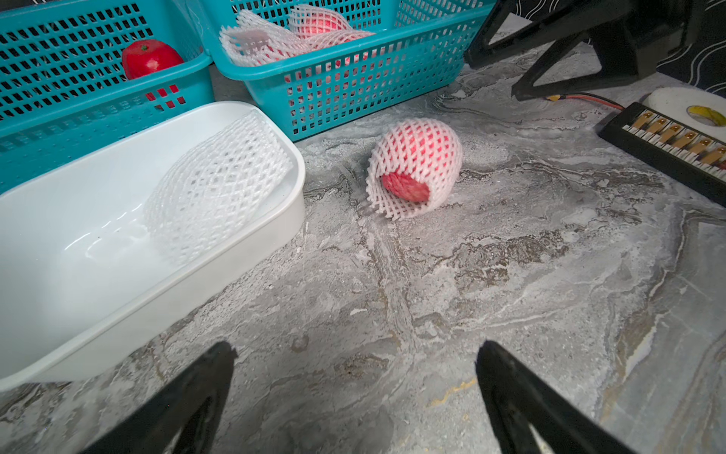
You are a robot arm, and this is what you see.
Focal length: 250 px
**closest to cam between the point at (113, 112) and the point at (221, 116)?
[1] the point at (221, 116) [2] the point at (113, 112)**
[2] the point at (113, 112)

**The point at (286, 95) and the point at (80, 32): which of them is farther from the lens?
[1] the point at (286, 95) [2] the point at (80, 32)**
[2] the point at (80, 32)

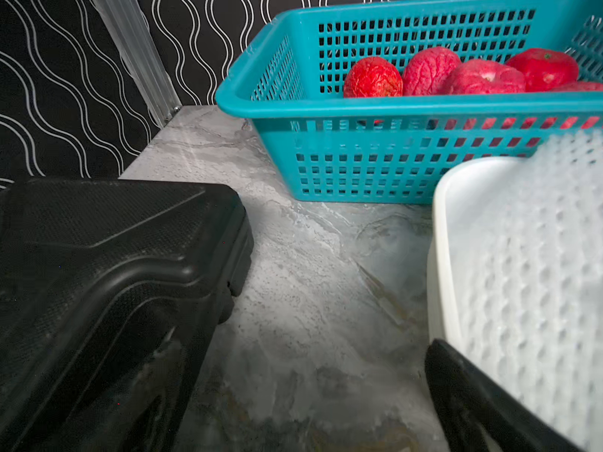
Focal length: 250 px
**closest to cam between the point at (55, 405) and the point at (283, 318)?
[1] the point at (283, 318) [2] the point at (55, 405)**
[2] the point at (55, 405)

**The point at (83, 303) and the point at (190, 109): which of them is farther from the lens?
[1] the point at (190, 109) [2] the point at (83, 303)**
[1] the point at (190, 109)

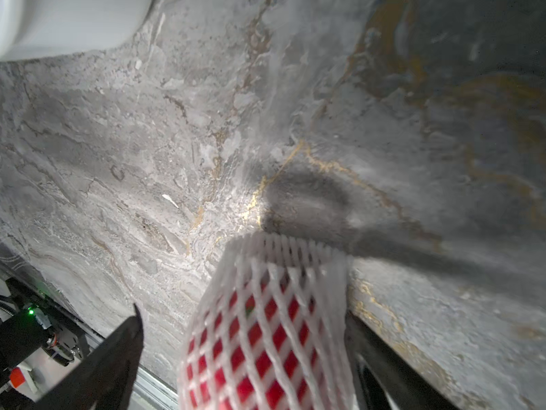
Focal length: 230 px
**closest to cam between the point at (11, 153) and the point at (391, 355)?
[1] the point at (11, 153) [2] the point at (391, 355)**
[2] the point at (391, 355)

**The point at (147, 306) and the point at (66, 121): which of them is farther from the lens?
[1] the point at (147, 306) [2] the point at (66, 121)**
[1] the point at (147, 306)

